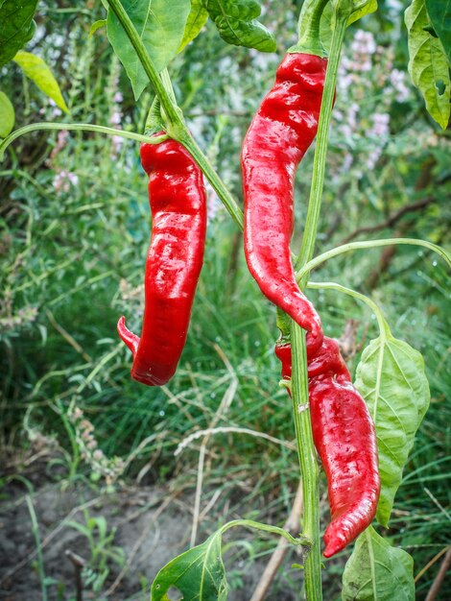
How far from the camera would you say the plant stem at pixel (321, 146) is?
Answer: Approx. 48.4 cm.
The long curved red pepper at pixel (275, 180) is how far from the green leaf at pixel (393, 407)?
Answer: Approx. 14.4 cm.
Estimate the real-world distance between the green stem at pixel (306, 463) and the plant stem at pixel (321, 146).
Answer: Approx. 15.9 cm.
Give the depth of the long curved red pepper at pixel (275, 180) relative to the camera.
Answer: Approx. 49.1 cm.
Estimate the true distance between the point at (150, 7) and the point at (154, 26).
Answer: Approx. 1.0 cm.
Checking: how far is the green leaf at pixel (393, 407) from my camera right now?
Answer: Approx. 53.3 cm.
